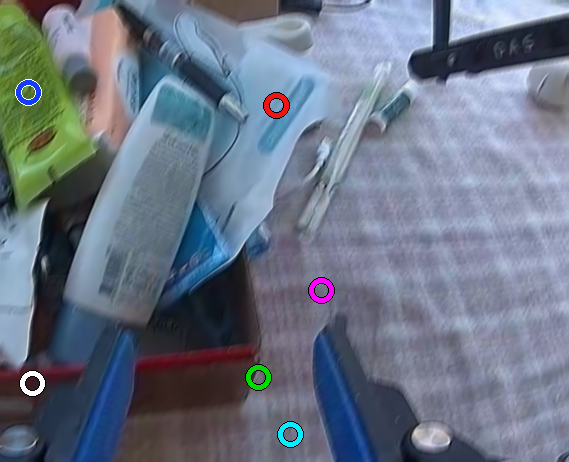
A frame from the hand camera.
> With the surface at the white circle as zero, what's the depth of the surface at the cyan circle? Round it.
3 in
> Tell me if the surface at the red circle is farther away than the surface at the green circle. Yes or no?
No
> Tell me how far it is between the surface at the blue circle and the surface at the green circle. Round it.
8 in
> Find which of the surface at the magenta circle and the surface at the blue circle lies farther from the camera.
The surface at the magenta circle
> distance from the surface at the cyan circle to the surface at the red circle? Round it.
7 in
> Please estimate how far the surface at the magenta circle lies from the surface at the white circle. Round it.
8 in
